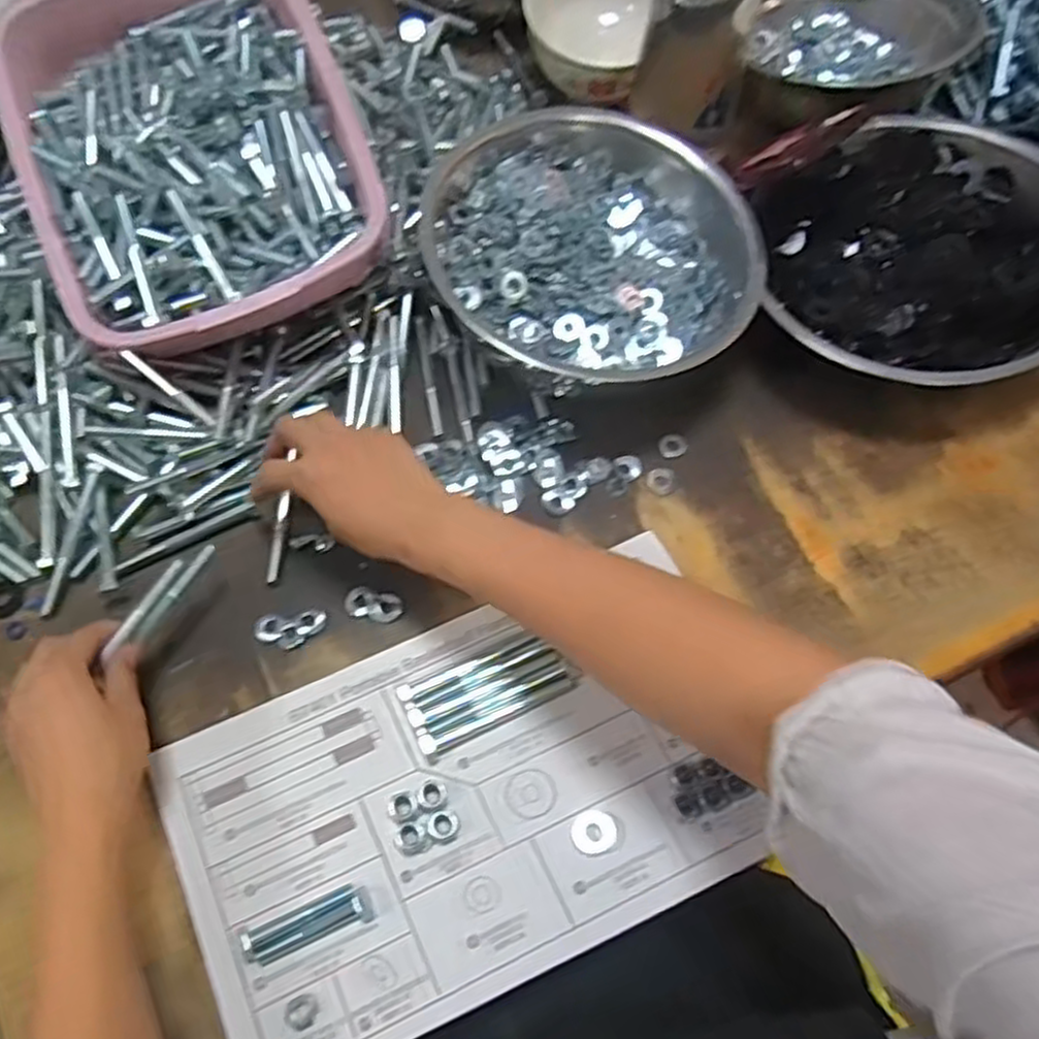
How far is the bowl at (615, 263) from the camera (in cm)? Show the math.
Opposite edges: (420, 245), (765, 247)
Actual size ~ 26.1 cm
Size in the image = sqrt((765 - 420)**2 + (247 - 245)**2) = 345 px
Focal length ~ 780 px
Depth = focal length * actual size / size in the image = 780 * 26.1 / 345 = 59.0 cm
